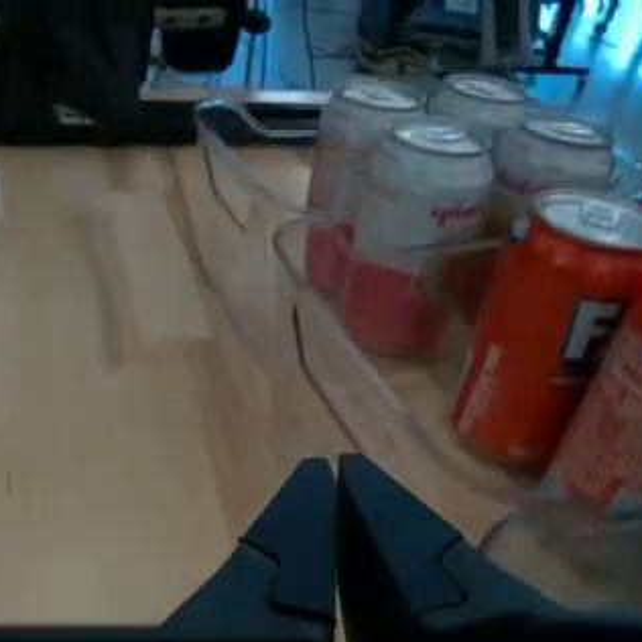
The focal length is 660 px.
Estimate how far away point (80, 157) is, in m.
0.595
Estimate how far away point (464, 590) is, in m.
0.062
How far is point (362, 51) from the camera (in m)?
3.859
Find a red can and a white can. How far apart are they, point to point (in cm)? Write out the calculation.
Red can: at (584, 265), depth ≈ 26.8 cm
White can: at (553, 153), depth ≈ 33.3 cm
Offset in the image plane ≈ 6.9 cm
Depth offset = 33.3 - 26.8 = 6.5 cm
Straight-line distance = sqrt(offset in the image plane^2 + depth offset^2) = sqrt(6.9^2 + 6.5^2) = 9.5 cm
